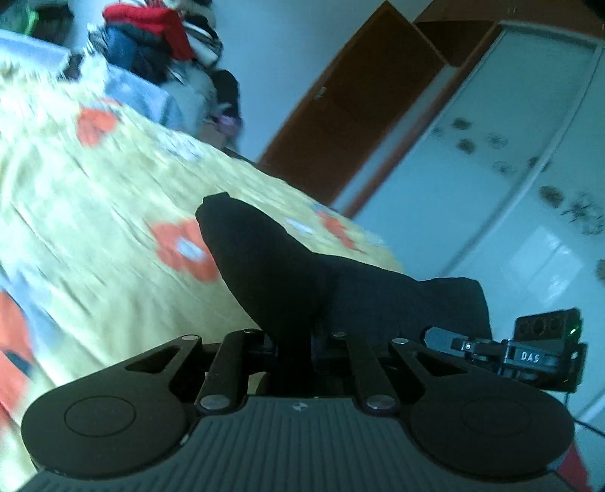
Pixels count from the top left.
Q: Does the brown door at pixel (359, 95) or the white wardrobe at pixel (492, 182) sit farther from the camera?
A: The brown door.
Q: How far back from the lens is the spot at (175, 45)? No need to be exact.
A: 1.2 m.
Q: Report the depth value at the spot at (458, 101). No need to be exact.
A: 1.2 m.
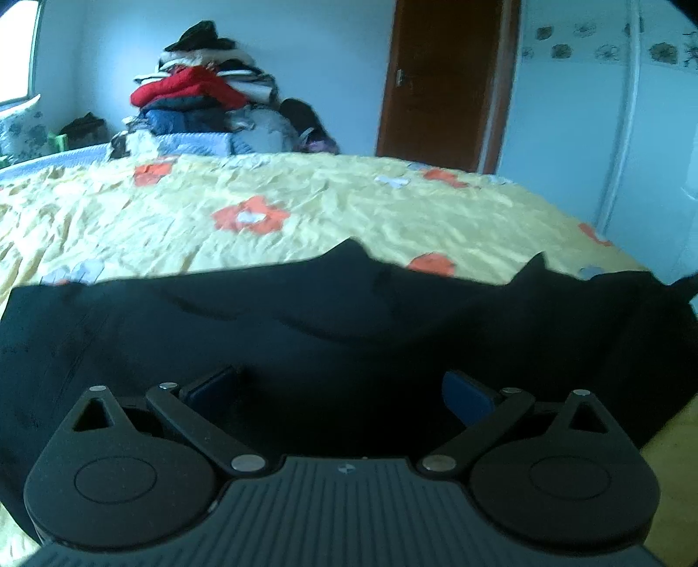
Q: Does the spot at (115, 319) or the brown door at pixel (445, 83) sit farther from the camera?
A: The brown door at pixel (445, 83).
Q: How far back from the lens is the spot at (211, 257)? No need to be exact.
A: 0.3 m.
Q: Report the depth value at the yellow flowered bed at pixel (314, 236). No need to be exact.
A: 0.3 m.
